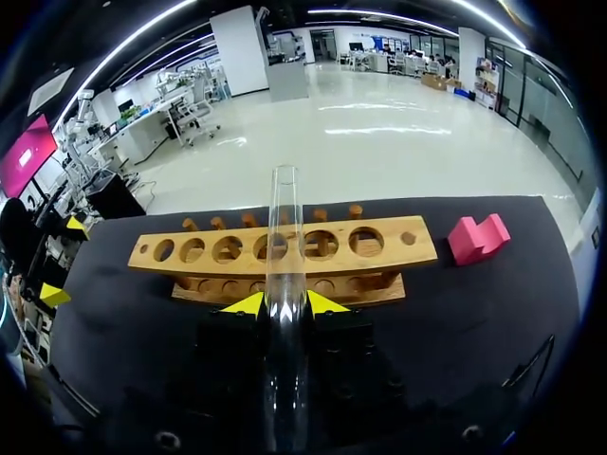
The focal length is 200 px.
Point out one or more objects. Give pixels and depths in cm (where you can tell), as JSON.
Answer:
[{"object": "pink block", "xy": [476, 238]}, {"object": "wooden rack", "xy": [389, 257], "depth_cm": 10.5}, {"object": "clear glass test tube", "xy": [285, 238]}]

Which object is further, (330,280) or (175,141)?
(175,141)

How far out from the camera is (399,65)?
402.5 centimetres

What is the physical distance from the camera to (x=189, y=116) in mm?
2375

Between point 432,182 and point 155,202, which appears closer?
point 432,182

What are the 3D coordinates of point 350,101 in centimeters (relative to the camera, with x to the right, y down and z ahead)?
(94.8, -192.4, 272.6)

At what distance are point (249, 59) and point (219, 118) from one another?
1910mm

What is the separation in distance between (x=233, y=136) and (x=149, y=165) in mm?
1461

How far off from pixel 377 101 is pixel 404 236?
3.49 m

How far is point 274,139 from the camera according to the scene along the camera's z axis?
2.14 m

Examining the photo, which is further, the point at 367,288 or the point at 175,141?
the point at 175,141

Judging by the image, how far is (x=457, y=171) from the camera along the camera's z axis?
1.43 m

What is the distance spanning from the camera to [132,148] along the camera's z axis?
2450mm

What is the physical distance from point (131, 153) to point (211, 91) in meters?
2.67

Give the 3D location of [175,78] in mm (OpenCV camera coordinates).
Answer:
(-2439, -3019, 2889)

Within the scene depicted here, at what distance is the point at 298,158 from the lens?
1799 mm

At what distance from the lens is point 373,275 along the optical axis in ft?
0.54

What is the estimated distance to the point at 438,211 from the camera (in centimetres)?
21.7
